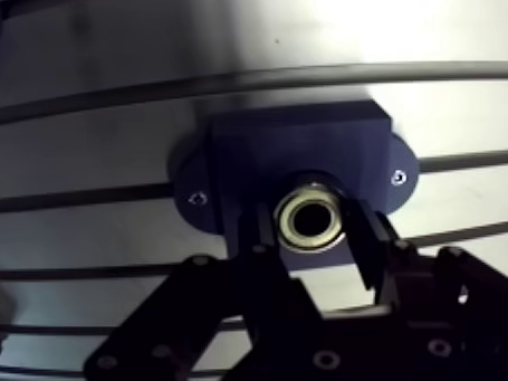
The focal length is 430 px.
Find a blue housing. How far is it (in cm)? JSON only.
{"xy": [296, 145], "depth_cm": 17.3}
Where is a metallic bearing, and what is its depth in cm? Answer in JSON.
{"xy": [313, 218], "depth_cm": 18.1}
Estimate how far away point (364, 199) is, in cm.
18.6
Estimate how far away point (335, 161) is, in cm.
17.7
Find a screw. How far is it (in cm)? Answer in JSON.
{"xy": [199, 198], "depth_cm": 20.1}
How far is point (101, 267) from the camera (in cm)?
23.6
